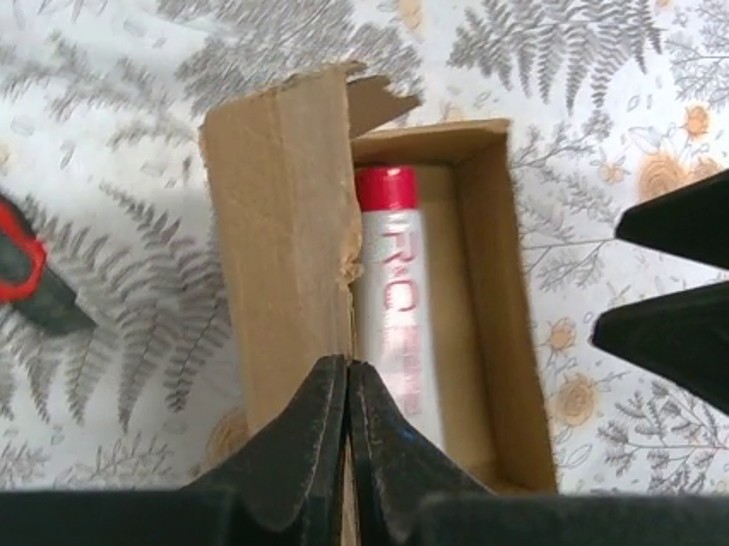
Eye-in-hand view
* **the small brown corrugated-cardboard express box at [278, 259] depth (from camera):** 15.9 centimeters
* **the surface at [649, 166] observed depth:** 40.9 centimeters
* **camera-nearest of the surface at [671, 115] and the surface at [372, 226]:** the surface at [372, 226]
